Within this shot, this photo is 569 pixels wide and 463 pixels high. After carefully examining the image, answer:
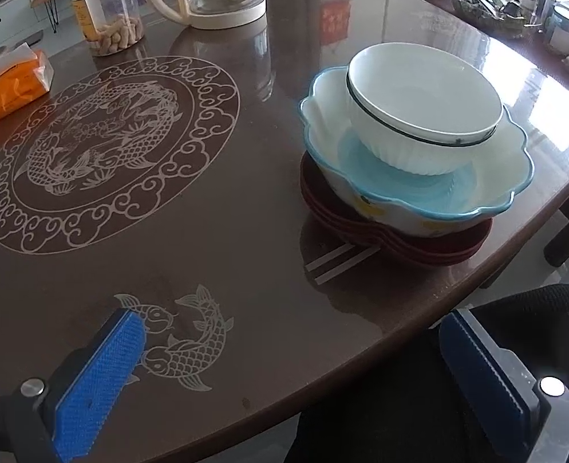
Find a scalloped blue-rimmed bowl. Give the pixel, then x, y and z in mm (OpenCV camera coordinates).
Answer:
(486, 172), at (151, -42, 231)

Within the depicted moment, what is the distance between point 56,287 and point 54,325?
1.40 inches

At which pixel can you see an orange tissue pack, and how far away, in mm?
(10, 87), 402 mm

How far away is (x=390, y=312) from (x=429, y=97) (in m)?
0.16

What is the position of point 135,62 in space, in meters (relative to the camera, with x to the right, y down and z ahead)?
(-0.234, -0.259, 0.467)

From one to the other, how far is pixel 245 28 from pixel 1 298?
20.24 inches

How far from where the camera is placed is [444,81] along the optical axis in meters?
0.23

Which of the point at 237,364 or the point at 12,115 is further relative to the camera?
the point at 12,115

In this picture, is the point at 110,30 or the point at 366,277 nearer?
the point at 366,277

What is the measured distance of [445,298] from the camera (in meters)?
0.25

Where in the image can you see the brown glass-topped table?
[228,215]

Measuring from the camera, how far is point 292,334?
0.24m

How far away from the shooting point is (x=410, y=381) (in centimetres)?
23.4

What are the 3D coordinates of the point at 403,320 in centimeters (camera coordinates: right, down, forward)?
(8.7, 6.6, 24.4)

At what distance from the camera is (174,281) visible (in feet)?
0.88

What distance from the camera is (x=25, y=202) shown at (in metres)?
0.32

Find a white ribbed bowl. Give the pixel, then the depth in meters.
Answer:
(425,113), 0.229 meters

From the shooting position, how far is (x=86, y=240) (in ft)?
0.95

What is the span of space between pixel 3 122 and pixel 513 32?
3.431 feet

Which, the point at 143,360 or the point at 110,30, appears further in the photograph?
the point at 110,30

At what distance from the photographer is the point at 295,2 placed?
0.57 m
